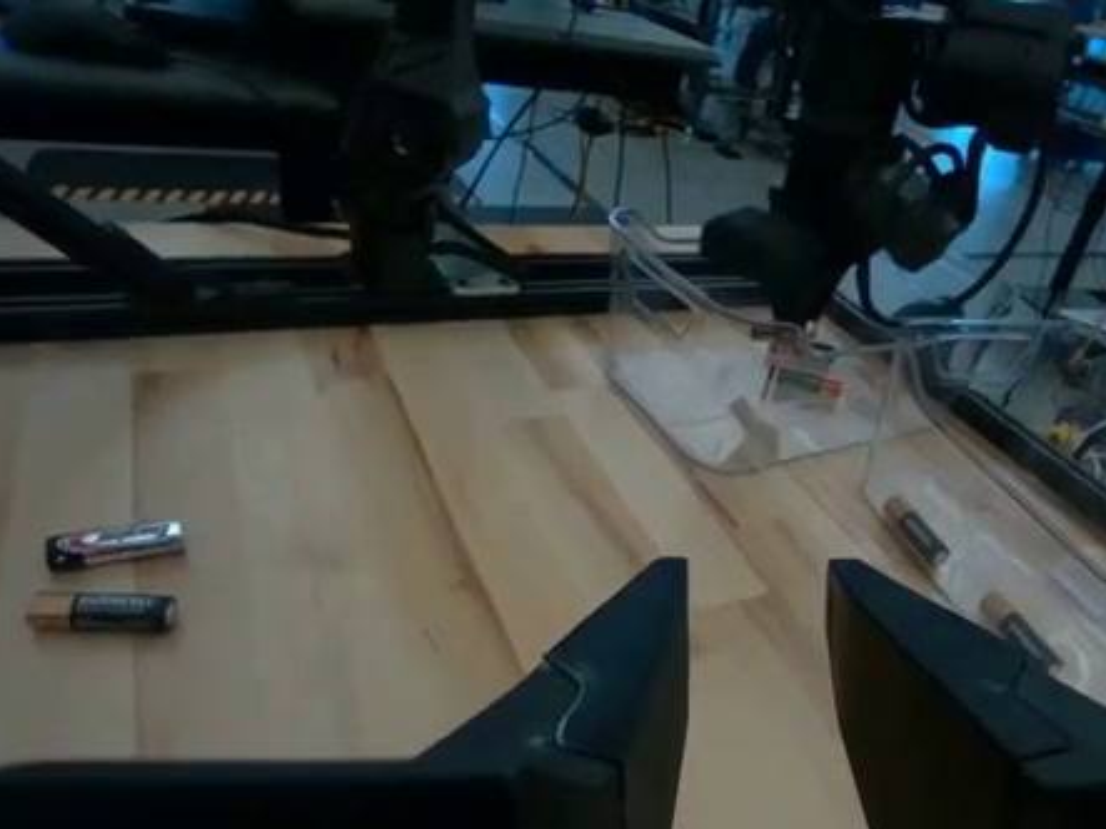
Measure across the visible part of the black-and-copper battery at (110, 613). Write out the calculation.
Real size ≈ 5.4 cm
Edges: (28, 613), (176, 613)
Size in the image = 176 - 28 = 148 px
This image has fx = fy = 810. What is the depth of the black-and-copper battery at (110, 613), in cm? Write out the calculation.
Depth = focal length × real size / size in the image = 810 × 5.4 / 148 = 29.6 cm
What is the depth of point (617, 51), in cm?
90.4
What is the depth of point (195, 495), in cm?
39.0
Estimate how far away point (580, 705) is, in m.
0.07
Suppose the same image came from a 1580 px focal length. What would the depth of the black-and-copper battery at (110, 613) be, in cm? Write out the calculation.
Depth = focal length × real size / size in the image = 1580 × 5.4 / 148 = 57.6 cm
